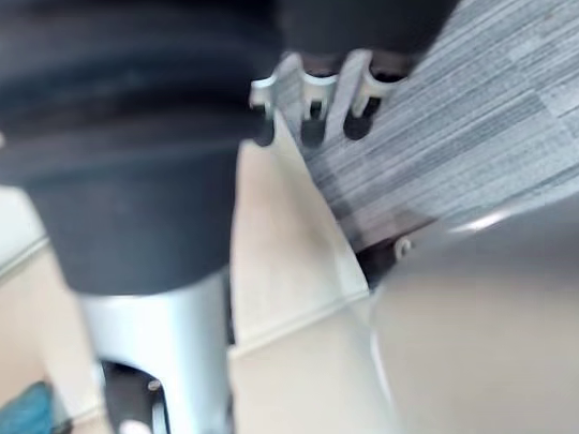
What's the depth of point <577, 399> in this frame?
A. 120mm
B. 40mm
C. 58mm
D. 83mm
A.
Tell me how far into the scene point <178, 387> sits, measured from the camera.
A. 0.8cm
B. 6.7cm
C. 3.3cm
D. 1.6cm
B.
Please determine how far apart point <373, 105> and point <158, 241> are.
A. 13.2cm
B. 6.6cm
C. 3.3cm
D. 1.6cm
A.
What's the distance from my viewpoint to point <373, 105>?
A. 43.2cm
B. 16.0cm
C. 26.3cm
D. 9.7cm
B.
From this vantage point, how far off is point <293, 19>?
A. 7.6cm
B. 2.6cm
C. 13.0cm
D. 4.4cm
A.
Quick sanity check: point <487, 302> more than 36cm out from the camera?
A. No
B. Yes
A.
